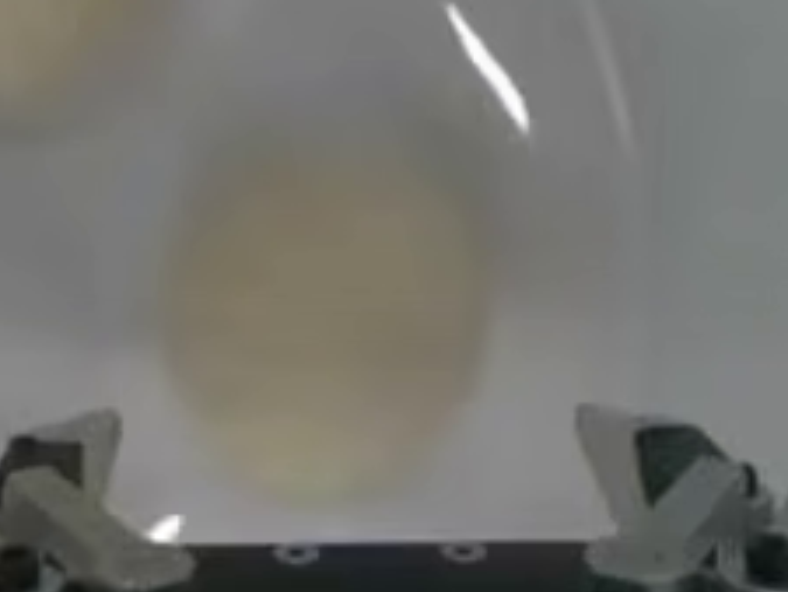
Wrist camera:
- The baozi at (323, 310) — how wide is it in reality? Use millimeters. Roughly is fine.
= 79
- How far do you reckon the baozi at (323, 310) is from the plate at (537, 29)? Use millimeters. Roughly is fine.
= 84
